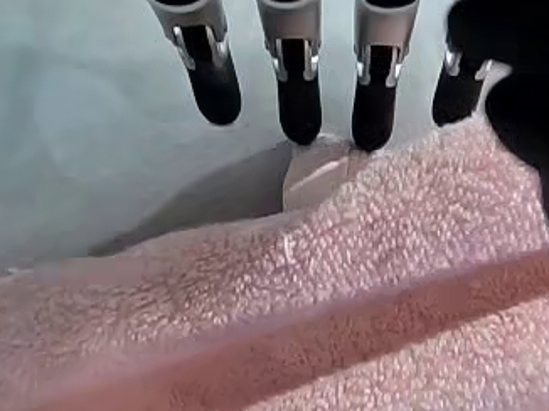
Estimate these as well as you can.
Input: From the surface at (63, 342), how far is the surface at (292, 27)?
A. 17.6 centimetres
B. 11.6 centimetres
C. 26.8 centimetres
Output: B. 11.6 centimetres
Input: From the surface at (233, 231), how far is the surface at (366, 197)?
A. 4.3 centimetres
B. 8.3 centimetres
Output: A. 4.3 centimetres
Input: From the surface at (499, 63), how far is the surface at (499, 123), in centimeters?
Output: 0.7 centimetres.
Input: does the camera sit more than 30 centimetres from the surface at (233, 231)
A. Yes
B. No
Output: B. No
